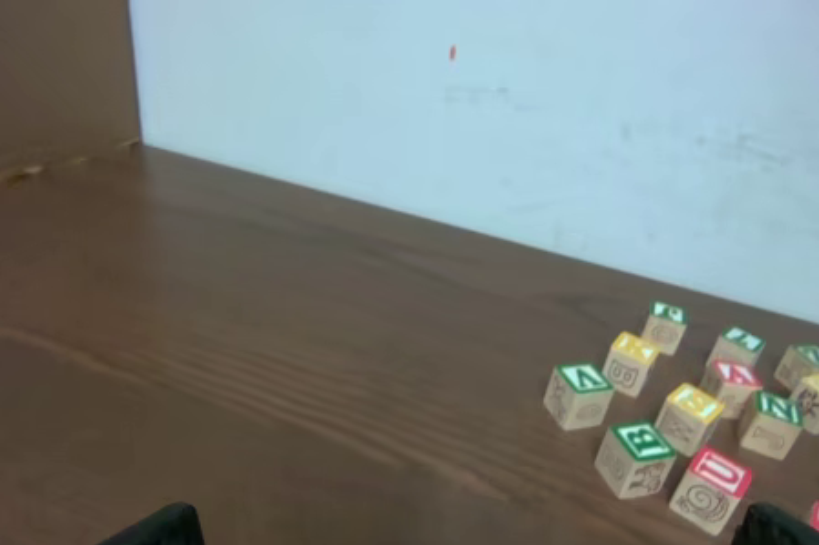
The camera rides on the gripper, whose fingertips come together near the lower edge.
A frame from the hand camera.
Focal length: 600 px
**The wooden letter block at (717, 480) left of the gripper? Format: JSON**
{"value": false}

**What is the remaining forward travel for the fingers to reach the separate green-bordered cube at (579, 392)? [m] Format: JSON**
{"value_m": 0.241}

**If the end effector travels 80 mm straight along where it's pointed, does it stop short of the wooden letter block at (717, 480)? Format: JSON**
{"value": true}

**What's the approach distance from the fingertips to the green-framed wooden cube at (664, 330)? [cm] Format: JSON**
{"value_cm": 35.5}

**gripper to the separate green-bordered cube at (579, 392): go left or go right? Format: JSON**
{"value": "right"}

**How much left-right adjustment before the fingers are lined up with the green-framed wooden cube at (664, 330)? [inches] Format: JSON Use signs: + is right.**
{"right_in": 6.3}

